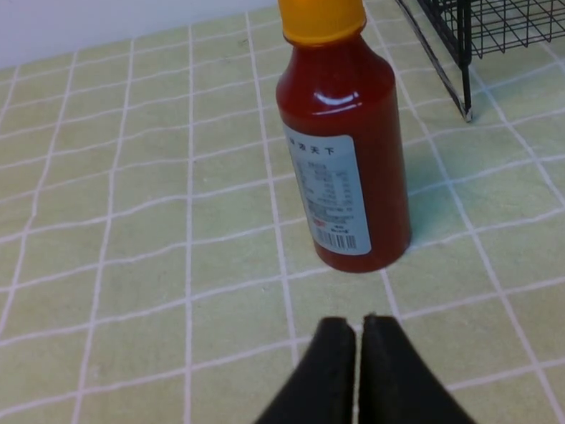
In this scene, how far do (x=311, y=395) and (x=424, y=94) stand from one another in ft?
1.148

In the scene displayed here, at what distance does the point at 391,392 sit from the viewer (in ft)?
0.283

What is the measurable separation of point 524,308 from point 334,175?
101 millimetres

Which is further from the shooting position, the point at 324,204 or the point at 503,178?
the point at 503,178

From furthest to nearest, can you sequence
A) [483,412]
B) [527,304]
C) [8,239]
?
[8,239] → [527,304] → [483,412]

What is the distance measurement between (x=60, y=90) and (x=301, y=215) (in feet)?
0.861

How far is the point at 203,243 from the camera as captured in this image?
0.349 meters

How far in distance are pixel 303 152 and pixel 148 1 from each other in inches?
13.33

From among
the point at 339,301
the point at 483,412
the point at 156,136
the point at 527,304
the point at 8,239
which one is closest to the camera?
the point at 483,412

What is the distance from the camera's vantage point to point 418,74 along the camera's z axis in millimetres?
429

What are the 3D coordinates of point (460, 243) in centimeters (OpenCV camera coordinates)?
(8.7, 1.5, 31.0)

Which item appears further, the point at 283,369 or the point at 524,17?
the point at 524,17

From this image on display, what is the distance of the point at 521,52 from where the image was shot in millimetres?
423

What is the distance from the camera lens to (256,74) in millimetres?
474

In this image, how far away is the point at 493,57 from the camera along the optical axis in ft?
1.395

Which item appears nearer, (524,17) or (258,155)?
(258,155)

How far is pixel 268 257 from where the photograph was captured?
13.05 inches

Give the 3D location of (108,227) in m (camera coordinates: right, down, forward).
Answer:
(-0.097, 0.009, 0.377)

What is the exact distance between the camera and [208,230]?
35.6cm

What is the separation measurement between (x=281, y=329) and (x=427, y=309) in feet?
0.219

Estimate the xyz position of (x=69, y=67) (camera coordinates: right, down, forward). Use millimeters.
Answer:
(-171, -117, 543)

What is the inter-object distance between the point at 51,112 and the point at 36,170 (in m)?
0.074

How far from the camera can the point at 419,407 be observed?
8.3 cm
